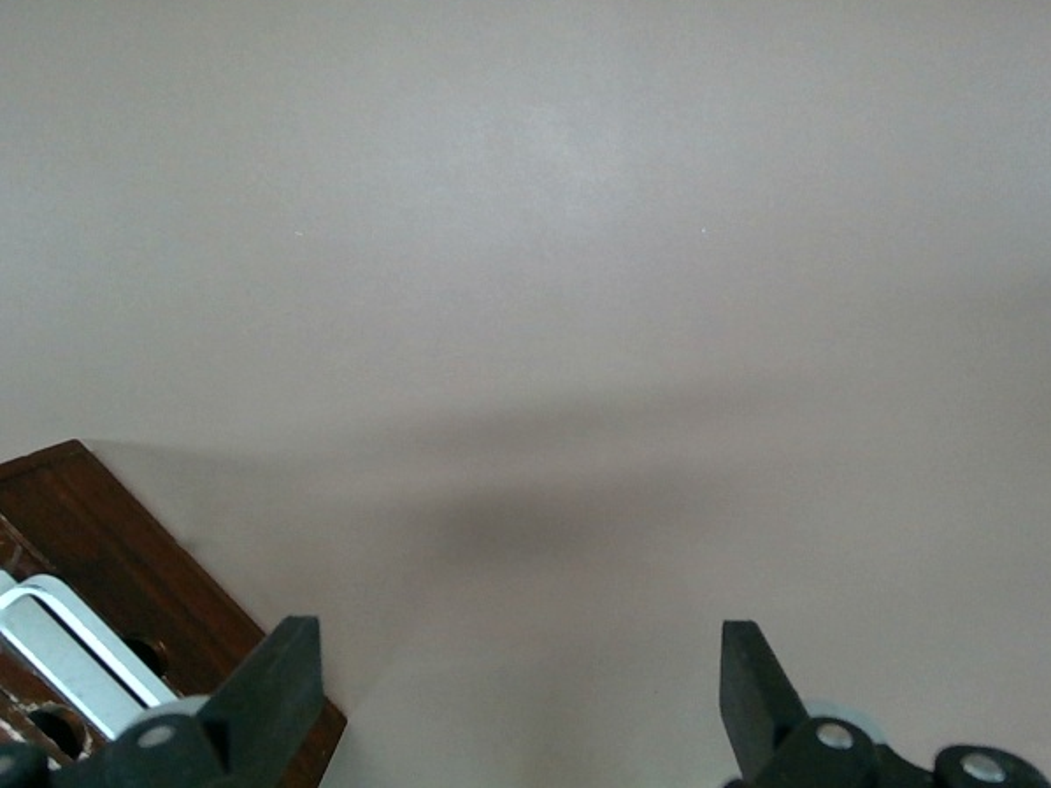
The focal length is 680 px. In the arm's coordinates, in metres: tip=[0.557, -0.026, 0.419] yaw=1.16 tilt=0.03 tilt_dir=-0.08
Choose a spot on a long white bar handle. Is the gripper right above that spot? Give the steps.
Long white bar handle: at (71, 639)
Where the gripper would land: (544, 341)
Error right in the picture ~ -0.315 m
Error up in the picture ~ -0.170 m
Picture right, in the arm's axes = (cos(yaw), sin(yaw)) = (cos(1.16), sin(1.16)) = (0.399, 0.917)
Picture up, in the arm's axes = (-sin(yaw), cos(yaw)) = (-0.917, 0.399)
Move = error right * picture right + error up * picture up = -0.315 * (0.399, 0.917) + (-0.170) * (-0.917, 0.399) = (0.030, -0.357) m
Goal = tip + move = (0.557, -0.026) + (0.030, -0.357) = (0.587, -0.383) m
Length of the move = sqrt(0.030**2 + (-0.357)**2) = 0.358 m
Lined up (within 0.02 m)? 0.358 >= 0.02, so no
